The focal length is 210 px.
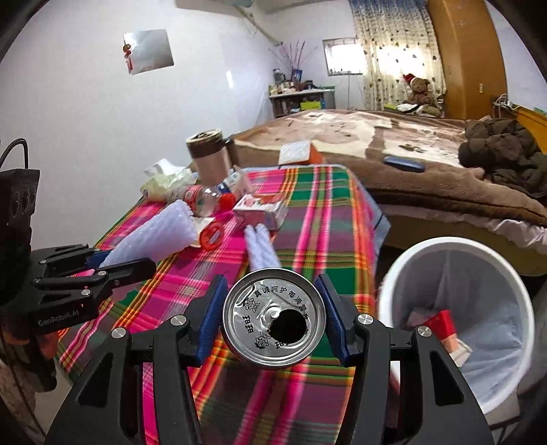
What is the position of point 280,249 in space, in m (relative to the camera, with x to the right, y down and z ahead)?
(0.016, 0.028, 0.277)

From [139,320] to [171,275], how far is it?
3.27 inches

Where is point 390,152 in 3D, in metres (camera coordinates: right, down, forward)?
(0.462, -0.285, 0.669)

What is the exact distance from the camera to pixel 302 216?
0.327 metres

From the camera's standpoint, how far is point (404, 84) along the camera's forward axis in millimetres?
1590

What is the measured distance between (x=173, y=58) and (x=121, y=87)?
1.650ft

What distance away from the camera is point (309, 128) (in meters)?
1.082

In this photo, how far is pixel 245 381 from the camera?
14.7 cm

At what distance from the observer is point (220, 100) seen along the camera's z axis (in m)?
1.641

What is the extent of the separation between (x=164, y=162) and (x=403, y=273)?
0.592m

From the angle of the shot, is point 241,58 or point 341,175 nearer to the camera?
point 341,175

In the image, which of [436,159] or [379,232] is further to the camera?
[436,159]

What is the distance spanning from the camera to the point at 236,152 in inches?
16.96

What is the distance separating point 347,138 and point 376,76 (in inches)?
70.42

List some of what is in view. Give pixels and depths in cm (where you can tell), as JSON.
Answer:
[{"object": "plastic bottle", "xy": [202, 200], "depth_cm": 35.9}, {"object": "red milk drink can", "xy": [273, 318], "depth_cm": 9.0}, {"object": "white trash bin", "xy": [454, 308]}]

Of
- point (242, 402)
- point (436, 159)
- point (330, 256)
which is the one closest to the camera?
point (242, 402)

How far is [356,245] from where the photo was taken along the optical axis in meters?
0.253

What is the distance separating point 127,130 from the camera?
1.054 meters
